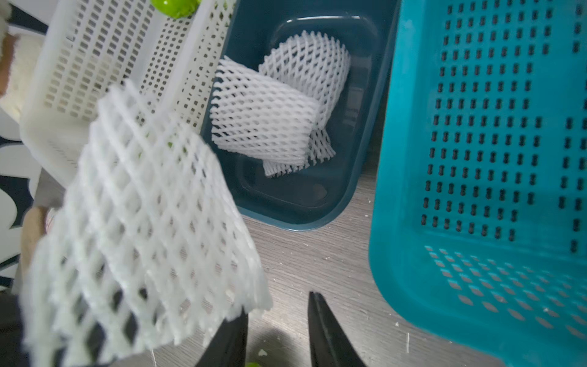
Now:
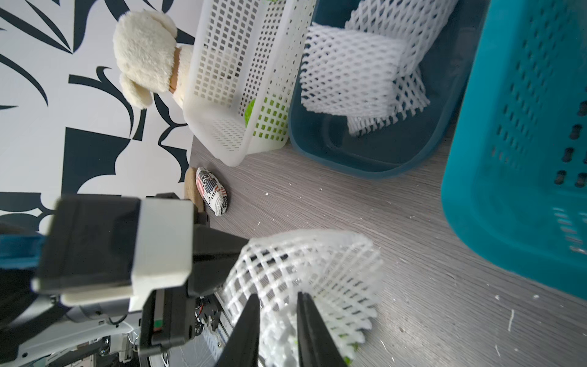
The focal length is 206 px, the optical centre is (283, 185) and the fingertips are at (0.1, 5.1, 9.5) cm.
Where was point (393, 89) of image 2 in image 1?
[309, 142]
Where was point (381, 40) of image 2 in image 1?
[298, 95]
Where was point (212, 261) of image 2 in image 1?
out of view
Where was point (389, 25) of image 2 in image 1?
[301, 79]
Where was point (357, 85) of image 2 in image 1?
[276, 134]
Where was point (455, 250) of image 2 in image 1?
[364, 287]
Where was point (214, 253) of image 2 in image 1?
out of view
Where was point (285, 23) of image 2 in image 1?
[192, 47]
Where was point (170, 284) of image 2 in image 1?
out of view
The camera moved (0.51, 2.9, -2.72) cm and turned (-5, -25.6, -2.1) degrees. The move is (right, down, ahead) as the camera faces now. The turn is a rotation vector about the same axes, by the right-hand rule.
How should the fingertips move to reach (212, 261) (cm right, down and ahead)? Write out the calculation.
Same point in image 1: out of view, so can't triangulate
Depth by eye: about 14.5 cm
Right of the camera: about -5.0 cm
Down from the camera: about 5.0 cm
From the fingertips = (right, down, depth) - fingertips = (-5.0, 5.0, 14.5) - (0.1, 5.1, 9.5) = (-5.1, -0.1, 5.0) cm
Between the fingers? no
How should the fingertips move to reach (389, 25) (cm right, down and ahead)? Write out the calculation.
Same point in image 1: (301, 79)
Lens distortion: small, but non-square pixels can throw off triangulation
Depth by eye: about 18.8 cm
Right of the camera: about 9.8 cm
Down from the camera: about -13.6 cm
From the fingertips = (right, down, depth) - fingertips = (9.8, -13.6, 18.8) - (0.1, 5.1, 9.5) = (9.7, -18.7, 9.3) cm
Between the fingers? no
